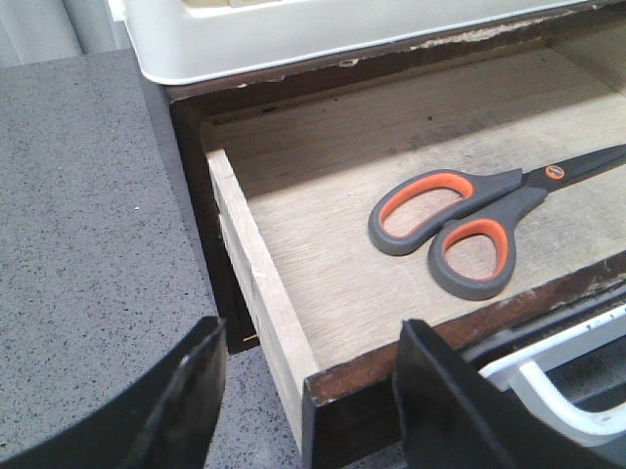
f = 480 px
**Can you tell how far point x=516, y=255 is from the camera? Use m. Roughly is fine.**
Approx. 0.25 meters

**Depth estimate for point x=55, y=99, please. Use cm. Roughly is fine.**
Approx. 58 centimeters

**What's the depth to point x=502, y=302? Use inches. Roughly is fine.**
Approx. 6 inches

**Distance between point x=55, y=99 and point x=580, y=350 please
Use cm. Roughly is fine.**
Approx. 60 centimeters

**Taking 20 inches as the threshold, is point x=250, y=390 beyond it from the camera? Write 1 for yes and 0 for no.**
0

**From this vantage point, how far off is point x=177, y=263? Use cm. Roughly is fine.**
Approx. 41 centimeters

